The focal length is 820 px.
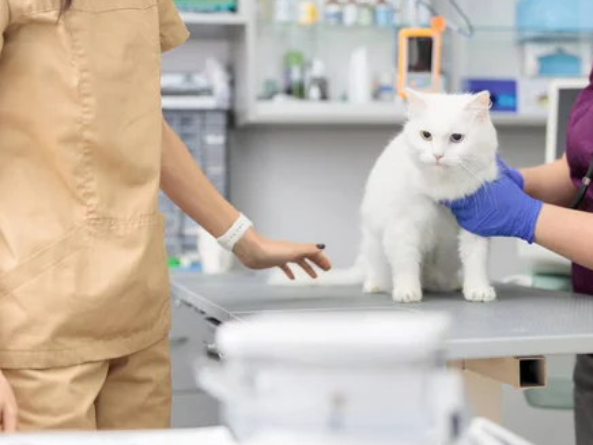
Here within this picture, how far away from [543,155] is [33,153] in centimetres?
234

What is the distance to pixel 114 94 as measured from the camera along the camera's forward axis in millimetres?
987

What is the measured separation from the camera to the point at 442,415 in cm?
46

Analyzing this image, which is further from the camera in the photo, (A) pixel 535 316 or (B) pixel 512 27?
(B) pixel 512 27

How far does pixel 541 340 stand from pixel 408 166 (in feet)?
1.52

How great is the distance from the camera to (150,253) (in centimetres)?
101

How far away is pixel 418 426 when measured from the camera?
44 cm

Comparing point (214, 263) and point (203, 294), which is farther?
point (214, 263)

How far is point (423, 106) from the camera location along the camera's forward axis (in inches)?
50.8

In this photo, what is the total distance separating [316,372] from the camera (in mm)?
436

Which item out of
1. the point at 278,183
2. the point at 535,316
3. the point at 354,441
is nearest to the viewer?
the point at 354,441

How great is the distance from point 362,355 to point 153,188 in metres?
0.64

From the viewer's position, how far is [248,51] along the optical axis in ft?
7.88

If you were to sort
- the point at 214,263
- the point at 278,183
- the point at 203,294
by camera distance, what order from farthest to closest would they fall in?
1. the point at 278,183
2. the point at 214,263
3. the point at 203,294

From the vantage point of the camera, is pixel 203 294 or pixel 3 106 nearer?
pixel 3 106

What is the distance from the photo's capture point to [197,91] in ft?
8.18

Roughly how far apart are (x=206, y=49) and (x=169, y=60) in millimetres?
128

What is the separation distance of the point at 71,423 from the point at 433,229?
0.65 metres

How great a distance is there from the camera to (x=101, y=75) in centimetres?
97

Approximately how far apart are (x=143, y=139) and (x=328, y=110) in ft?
4.92

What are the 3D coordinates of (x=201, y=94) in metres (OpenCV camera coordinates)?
(-0.29, -0.39, 2.50)

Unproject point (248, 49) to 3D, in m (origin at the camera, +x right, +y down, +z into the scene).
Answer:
(-0.14, -0.51, 2.40)

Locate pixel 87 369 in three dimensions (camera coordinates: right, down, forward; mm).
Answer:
(-246, 173, 952)
